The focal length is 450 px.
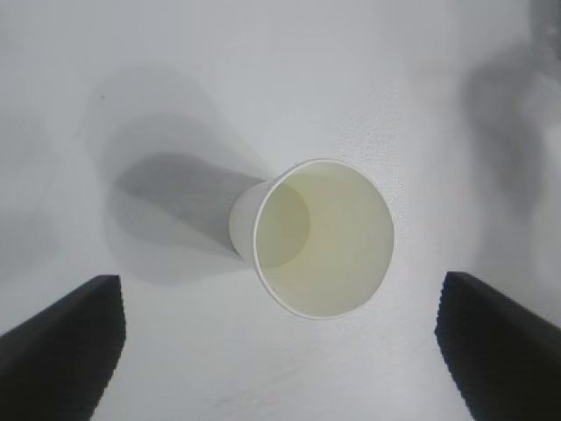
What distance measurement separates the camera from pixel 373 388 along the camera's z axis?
0.306 meters

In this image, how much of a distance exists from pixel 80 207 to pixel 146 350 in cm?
8.5

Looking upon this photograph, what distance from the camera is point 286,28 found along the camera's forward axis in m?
0.276

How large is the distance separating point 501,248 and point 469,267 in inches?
1.34

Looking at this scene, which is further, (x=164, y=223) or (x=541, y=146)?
(x=541, y=146)

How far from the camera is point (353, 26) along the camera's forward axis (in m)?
0.294

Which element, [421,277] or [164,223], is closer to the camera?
[164,223]

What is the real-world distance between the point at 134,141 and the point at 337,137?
0.124 meters

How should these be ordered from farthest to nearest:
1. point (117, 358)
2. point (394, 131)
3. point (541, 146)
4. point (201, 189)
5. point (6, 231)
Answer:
point (541, 146)
point (394, 131)
point (201, 189)
point (6, 231)
point (117, 358)

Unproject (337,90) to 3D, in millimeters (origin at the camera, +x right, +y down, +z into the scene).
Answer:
(33, -69, 291)

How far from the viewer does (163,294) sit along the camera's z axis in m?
0.251

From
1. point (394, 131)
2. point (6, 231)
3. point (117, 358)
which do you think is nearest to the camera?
point (117, 358)

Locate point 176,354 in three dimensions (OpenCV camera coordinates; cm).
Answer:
(-6.1, 8.7, 25.5)

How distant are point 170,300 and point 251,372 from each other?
0.067m

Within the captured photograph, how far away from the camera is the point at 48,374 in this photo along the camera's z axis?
0.087 metres

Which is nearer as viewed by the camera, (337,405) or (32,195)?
(32,195)

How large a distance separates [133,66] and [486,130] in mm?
251

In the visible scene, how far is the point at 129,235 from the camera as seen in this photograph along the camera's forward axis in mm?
243

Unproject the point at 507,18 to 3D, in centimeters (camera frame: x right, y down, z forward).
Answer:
(16.8, -13.6, 34.6)

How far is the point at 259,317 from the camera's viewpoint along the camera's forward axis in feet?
0.897

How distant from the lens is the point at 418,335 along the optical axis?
32.0 cm

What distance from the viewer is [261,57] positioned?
27.0 cm
